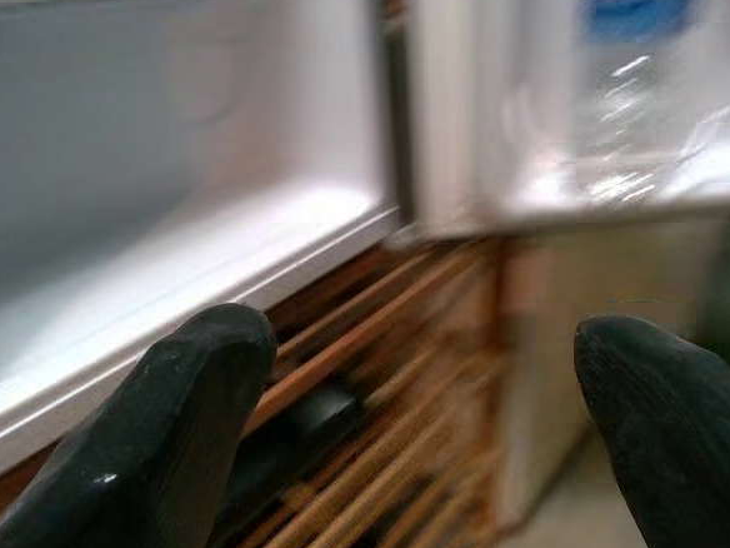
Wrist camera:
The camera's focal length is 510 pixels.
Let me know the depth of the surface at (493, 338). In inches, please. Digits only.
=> 23.4
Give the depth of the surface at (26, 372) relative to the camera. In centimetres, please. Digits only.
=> 31.1
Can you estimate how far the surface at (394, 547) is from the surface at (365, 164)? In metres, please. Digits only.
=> 0.449
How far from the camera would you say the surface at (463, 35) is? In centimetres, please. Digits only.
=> 33.4
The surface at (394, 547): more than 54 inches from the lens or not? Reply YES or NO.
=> NO
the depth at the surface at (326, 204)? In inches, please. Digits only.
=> 18.3
